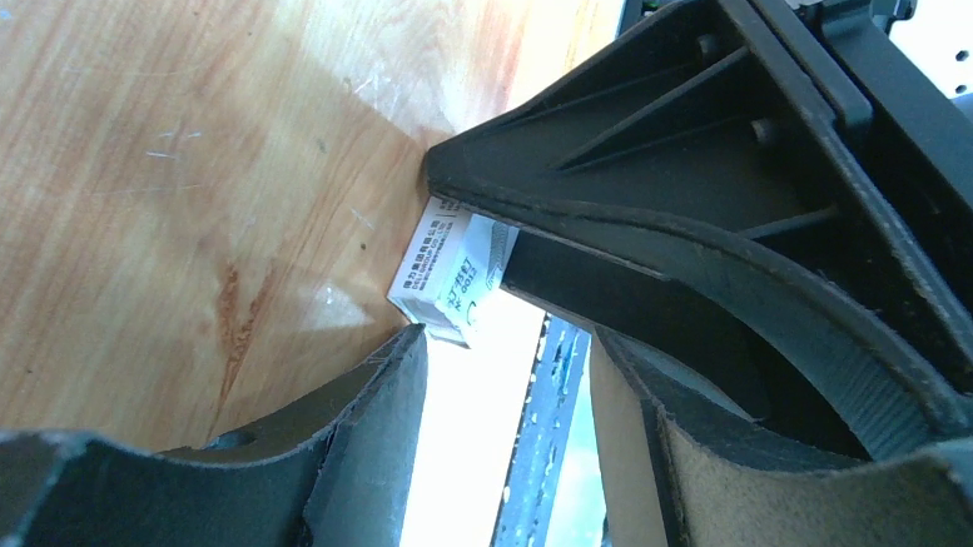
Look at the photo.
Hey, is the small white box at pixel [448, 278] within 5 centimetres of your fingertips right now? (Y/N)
Y
